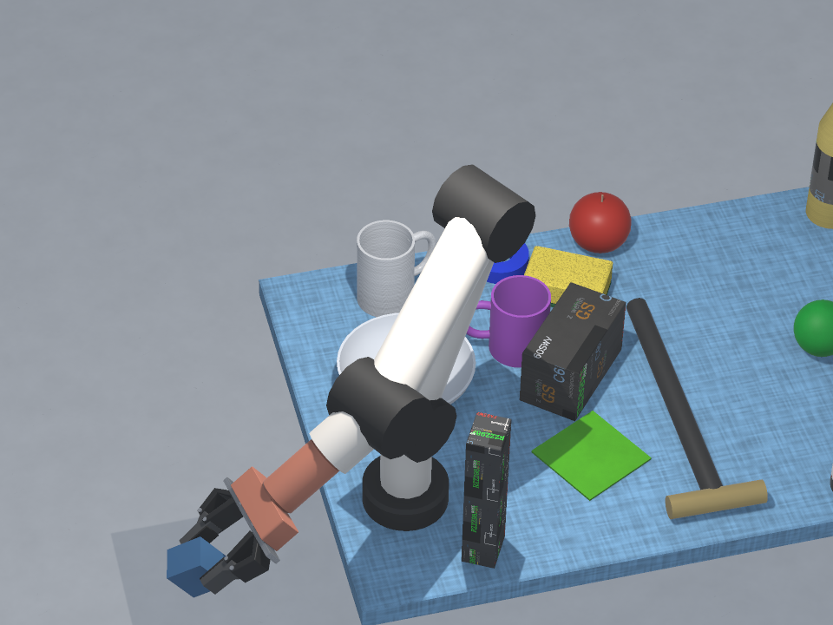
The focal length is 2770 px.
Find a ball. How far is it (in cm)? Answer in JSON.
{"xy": [815, 328], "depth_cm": 320.1}
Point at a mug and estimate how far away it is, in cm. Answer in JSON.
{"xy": [514, 317], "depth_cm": 316.9}
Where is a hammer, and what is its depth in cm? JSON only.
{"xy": [688, 431], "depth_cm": 312.5}
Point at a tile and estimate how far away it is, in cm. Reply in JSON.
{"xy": [591, 455], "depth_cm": 312.7}
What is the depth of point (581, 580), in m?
3.03
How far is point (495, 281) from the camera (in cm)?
332.2
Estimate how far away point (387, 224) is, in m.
3.26
